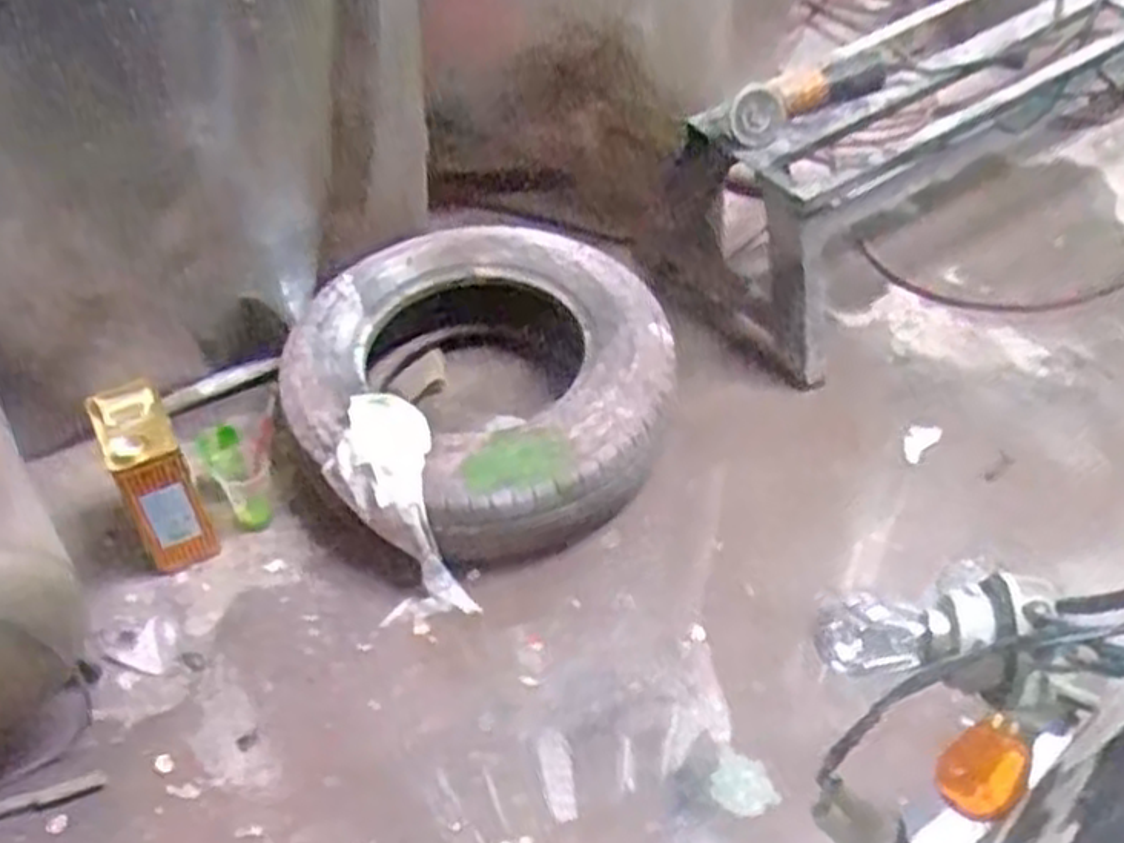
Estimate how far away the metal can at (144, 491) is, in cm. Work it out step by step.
Edge pixels: (115, 390), (189, 568)
Physical span: about 28.8 cm
Span in pixels = sqrt((189 - 115)^2 + (568 - 390)^2) = 193 px
Focal length: about 1080 px
Depth = focal length * physical span / span in pixels = 1080 * 28.8 / 193 = 161.2 cm
